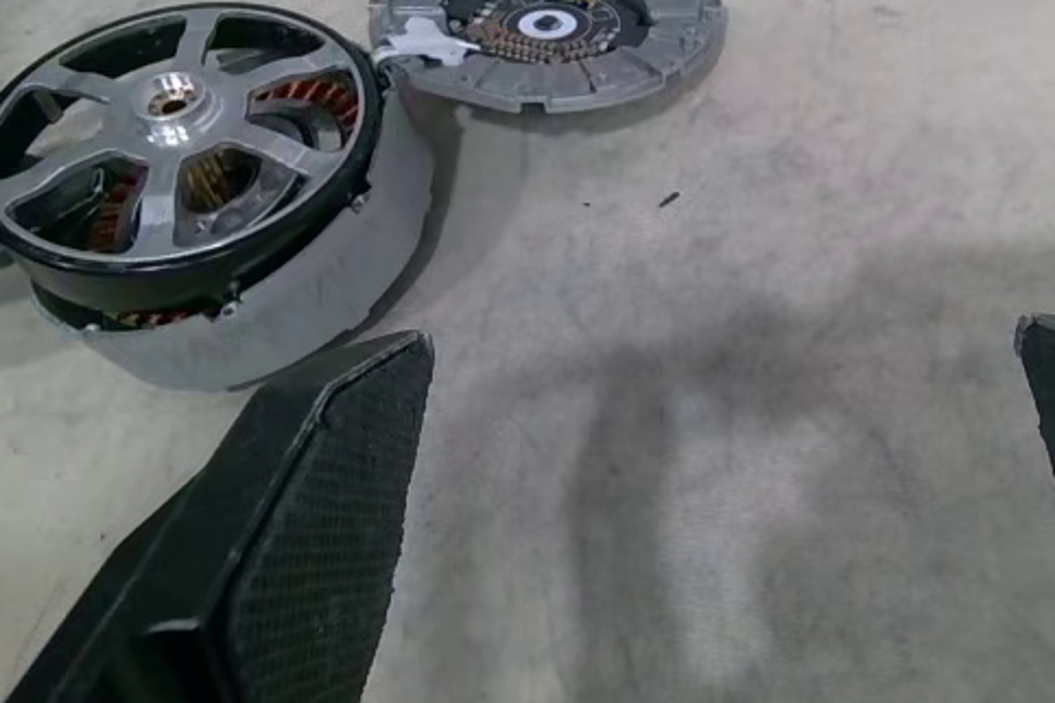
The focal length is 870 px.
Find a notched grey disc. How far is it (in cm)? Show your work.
Position in the image: (560, 49)
Opposite edges: (370, 19), (726, 19)
Apparent size = 726 - 370 = 356 px
Real size ≈ 8.8 cm
Depth = focal length * real size / apparent size = 870 * 8.8 / 356 = 21.5 cm
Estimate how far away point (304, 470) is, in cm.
6.8
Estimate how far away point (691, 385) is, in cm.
15.9
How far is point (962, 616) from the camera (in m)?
0.130
